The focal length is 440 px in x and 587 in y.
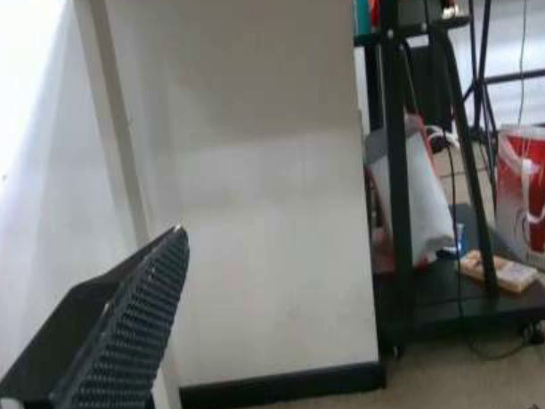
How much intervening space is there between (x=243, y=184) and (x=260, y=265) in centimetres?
13.2

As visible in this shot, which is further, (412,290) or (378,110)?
(378,110)

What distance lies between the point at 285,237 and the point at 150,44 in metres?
0.376

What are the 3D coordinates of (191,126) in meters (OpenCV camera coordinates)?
(-0.150, -0.112, 0.858)

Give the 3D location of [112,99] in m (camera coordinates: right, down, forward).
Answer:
(-0.287, -0.144, 0.828)

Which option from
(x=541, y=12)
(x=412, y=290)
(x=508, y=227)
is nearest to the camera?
(x=412, y=290)

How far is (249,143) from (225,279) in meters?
0.218

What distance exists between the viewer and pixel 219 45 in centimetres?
82.3

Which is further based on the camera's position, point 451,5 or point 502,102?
point 502,102

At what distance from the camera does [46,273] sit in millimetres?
959

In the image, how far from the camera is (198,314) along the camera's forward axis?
3.076ft

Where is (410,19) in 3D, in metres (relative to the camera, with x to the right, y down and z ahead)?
(0.298, -0.300, 0.900)

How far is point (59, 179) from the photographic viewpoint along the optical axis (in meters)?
0.913

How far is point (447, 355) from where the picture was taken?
965 millimetres

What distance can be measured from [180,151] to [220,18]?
207 millimetres

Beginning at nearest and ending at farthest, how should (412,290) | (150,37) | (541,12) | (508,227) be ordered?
(150,37) → (412,290) → (508,227) → (541,12)

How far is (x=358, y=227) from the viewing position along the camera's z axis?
34.05 inches

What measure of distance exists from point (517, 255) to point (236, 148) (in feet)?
3.057

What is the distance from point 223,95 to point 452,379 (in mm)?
650

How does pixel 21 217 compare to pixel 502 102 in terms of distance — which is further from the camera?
pixel 502 102

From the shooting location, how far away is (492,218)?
5.003 ft

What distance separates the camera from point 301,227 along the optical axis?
0.876 meters

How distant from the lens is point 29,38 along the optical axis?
86.4 centimetres
